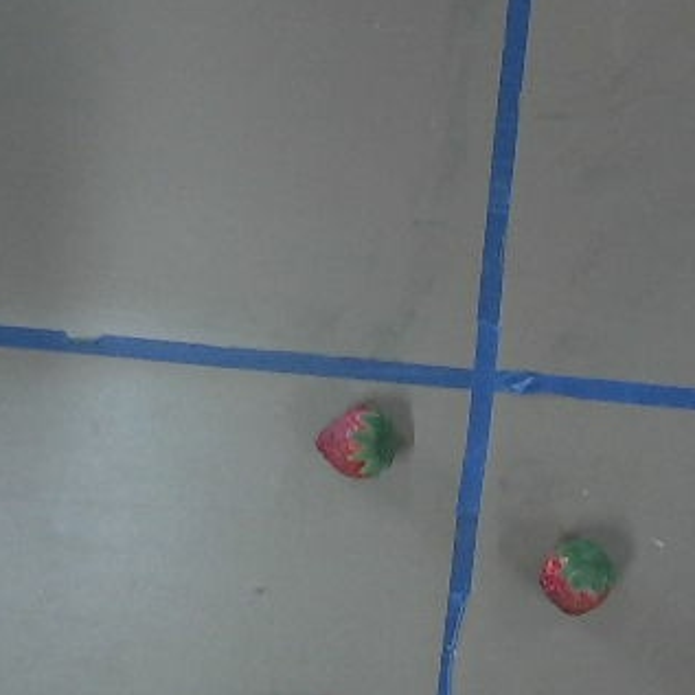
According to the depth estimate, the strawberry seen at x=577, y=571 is 44.0 cm from the camera.
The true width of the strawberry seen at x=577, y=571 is 3.0 cm.
